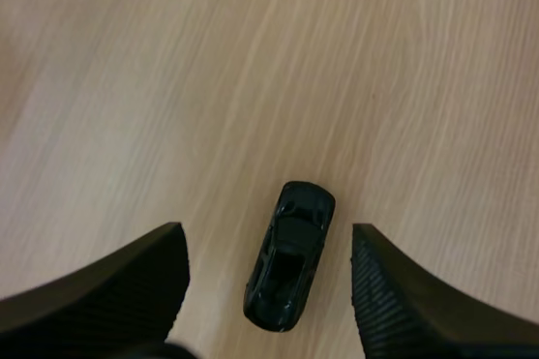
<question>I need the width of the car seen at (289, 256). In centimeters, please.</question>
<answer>2.6 centimeters</answer>
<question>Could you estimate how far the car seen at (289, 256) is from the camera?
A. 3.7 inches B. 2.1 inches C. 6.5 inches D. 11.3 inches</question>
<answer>C. 6.5 inches</answer>
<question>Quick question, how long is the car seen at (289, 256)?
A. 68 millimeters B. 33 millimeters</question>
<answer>A. 68 millimeters</answer>
